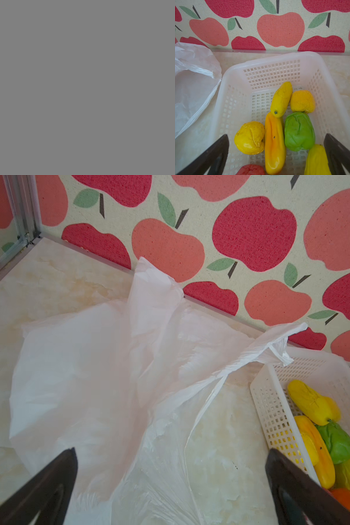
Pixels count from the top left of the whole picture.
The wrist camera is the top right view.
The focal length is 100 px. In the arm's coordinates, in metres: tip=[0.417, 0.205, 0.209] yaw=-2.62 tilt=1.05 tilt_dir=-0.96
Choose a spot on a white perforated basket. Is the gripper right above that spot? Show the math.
White perforated basket: pixel (280, 60)
Spot straight below the gripper: (285, 146)
Offset right in the picture ~ 0.003 m
Offset up in the picture ~ 0.186 m
Picture right, in the arm's axes = (cos(yaw), sin(yaw)) = (cos(-2.62), sin(-2.62)) = (-0.867, -0.498)
Picture up, in the arm's axes = (-sin(yaw), cos(yaw)) = (0.498, -0.867)
Move = offset right * picture right + offset up * picture up = 0.003 * (-0.867, -0.498) + 0.186 * (0.498, -0.867) = (0.090, -0.163) m
New position = tip + move = (0.417, 0.205) + (0.090, -0.163) = (0.507, 0.042) m
Length of the move = sqrt(0.090**2 + (-0.163)**2) = 0.186 m
Lined up (within 0.02 m)? 0.186 >= 0.02, so no
